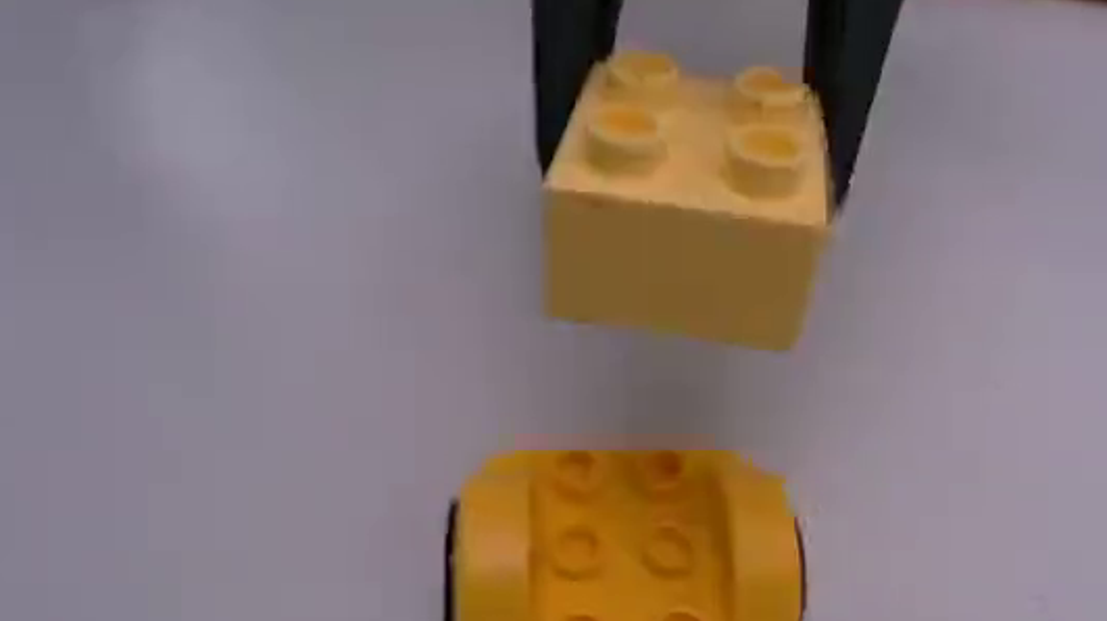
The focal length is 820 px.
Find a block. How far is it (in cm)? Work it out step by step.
Location: (686, 196)
Edges: (546, 175), (828, 217)
Span in pixels = √((828 - 546)² + (217 - 175)²) = 285 px
Actual span ≈ 3.1 cm
Distance = focal length × actual span / span in pixels = 820 × 3.1 / 285 = 8.9 cm
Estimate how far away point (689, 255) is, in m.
0.091
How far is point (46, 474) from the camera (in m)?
0.160
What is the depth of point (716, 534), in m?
0.141
